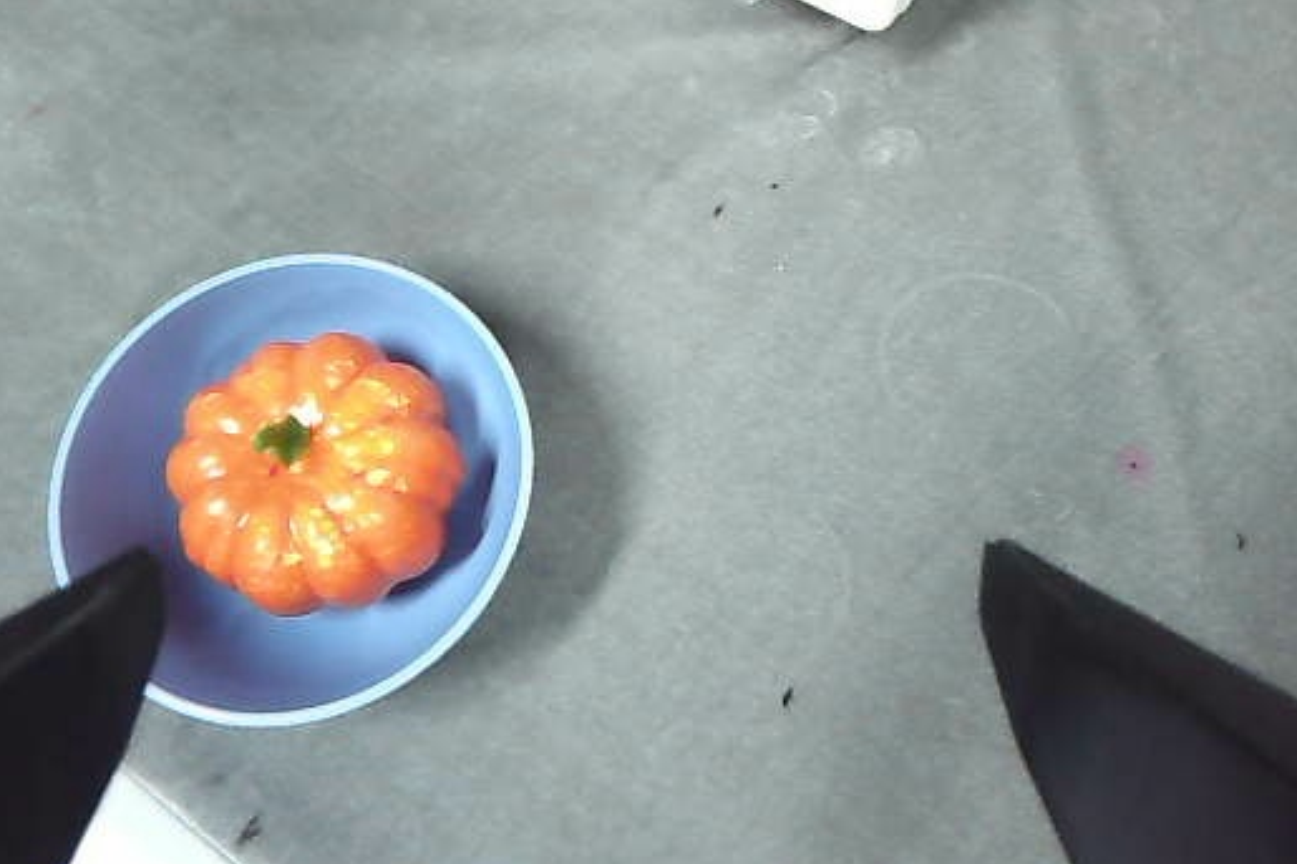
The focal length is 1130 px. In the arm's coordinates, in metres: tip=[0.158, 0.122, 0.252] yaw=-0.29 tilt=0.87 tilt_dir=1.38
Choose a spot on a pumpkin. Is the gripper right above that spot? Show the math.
Pumpkin: pixel (318, 472)
Going straight down, the gripper lands at: (658, 791)
Gap right in the picture: about -0.088 m
Gap up in the picture: about 0.076 m
Picture right, in the arm's axes = (cos(yaw), sin(yaw)) = (cos(-0.29), sin(-0.29)) = (0.958, -0.286)
Picture up, in the arm's axes = (-sin(yaw), cos(yaw)) = (0.286, 0.958)
Move = gap right * picture right + gap up * picture up = -0.088 * (0.958, -0.286) + 0.076 * (0.286, 0.958) = (-0.063, 0.098) m
New position = tip + move = (0.158, 0.122) + (-0.063, 0.098) = (0.095, 0.220) m
Distance to move = sqrt((-0.063)^2 + 0.098^2) = 0.117 m
Lined up (within 0.02 m)? 0.117 >= 0.02, so no
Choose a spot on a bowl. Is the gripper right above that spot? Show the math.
Bowl: pixel (479, 369)
Going straight down, the gripper lands at: (658, 791)
Gap right in the picture: about -0.049 m
Gap up in the picture: about 0.114 m
Picture right, in the arm's axes = (cos(yaw), sin(yaw)) = (cos(-0.29), sin(-0.29)) = (0.958, -0.286)
Picture up, in the arm's axes = (-sin(yaw), cos(yaw)) = (0.286, 0.958)
Move = gap right * picture right + gap up * picture up = -0.049 * (0.958, -0.286) + 0.114 * (0.286, 0.958) = (-0.014, 0.123) m
New position = tip + move = (0.158, 0.122) + (-0.014, 0.123) = (0.144, 0.245) m
Distance to move = sqrt((-0.014)^2 + 0.123^2) = 0.124 m
Lined up (within 0.02 m)? 0.124 >= 0.02, so no
